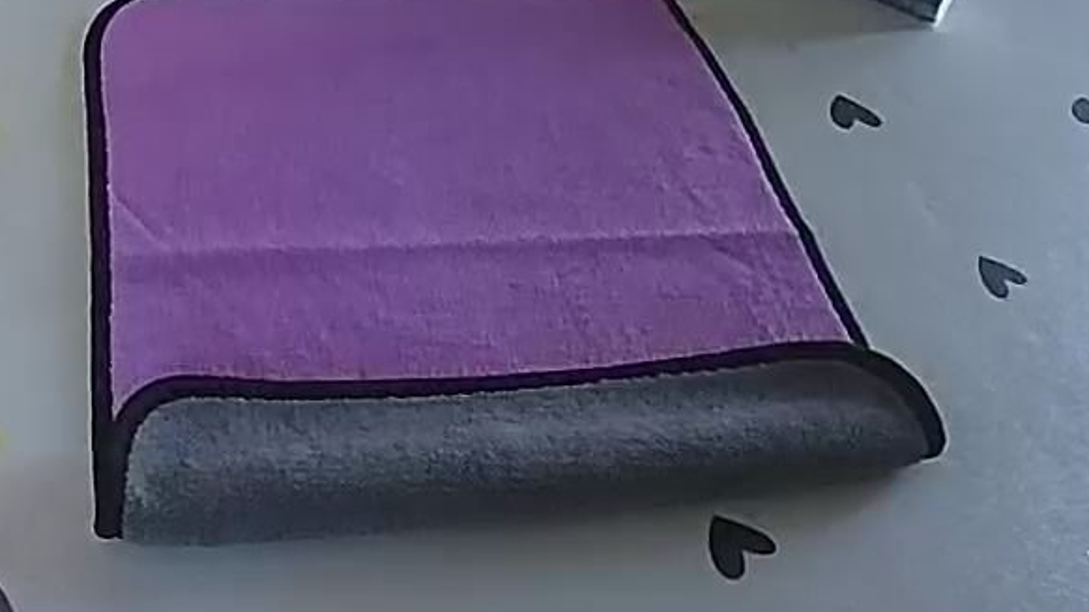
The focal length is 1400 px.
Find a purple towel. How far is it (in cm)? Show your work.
Location: (373, 214)
Edges: (94, 264), (813, 246)
Size in pixels = √((813 - 94)² + (264 - 246)²) = 719 px
Actual size ≈ 29.4 cm
Depth = focal length × actual size / size in pixels = 1400 × 29.4 / 719 = 57.2 cm
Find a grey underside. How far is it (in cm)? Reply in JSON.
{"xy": [217, 466], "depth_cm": 43.5}
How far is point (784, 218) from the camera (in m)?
0.590
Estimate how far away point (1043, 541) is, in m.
0.499
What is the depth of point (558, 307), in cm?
52.9
